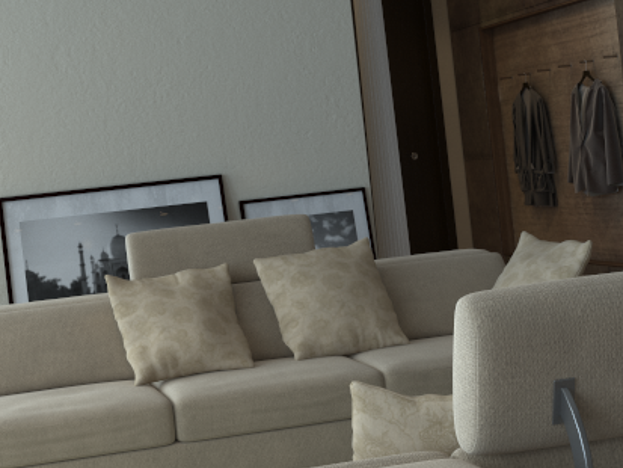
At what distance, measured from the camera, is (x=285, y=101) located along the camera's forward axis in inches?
282

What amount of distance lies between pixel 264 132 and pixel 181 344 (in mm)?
2232

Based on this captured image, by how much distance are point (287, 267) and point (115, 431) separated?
1.10 m

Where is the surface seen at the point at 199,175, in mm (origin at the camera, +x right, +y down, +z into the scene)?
(-590, -306, 7035)

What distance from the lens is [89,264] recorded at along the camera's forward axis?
6799mm

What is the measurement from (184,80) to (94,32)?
54 cm

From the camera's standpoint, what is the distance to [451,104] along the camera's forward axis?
1056 centimetres

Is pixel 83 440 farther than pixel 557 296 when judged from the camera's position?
Yes

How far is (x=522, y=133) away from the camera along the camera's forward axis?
31.5ft

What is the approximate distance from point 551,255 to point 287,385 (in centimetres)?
122

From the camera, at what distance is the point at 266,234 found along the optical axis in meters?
5.61

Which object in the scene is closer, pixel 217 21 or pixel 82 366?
pixel 82 366

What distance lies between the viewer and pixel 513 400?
213 centimetres

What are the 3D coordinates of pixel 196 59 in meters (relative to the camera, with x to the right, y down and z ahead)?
(-0.61, -0.92, 7.01)

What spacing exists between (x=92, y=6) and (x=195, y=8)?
0.55m

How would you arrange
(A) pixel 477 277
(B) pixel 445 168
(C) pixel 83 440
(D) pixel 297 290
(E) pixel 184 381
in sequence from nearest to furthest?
(C) pixel 83 440 → (E) pixel 184 381 → (D) pixel 297 290 → (A) pixel 477 277 → (B) pixel 445 168

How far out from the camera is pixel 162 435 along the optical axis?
4770mm

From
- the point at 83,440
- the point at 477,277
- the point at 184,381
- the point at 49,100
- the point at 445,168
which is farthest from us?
the point at 445,168

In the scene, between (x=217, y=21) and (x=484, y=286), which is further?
(x=217, y=21)

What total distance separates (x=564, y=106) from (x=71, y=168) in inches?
148

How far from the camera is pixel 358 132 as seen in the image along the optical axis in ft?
23.9

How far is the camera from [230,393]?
486 centimetres

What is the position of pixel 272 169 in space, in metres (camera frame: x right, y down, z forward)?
(-0.21, -0.34, 7.14)
